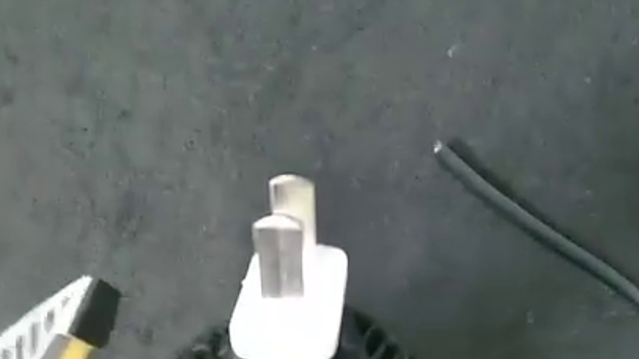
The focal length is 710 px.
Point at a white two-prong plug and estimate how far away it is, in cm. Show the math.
Location: (290, 292)
Endpoints: (231, 318), (338, 338)
Span in the image = √((338 − 231)² + (338 − 318)²) = 109 px
True span ≈ 1.7 cm
Depth = focal length × true span ÷ span in the image = 710 × 1.7 ÷ 109 = 11.1 cm
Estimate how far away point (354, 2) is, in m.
0.218
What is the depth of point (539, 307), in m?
0.221
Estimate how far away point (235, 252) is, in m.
0.239
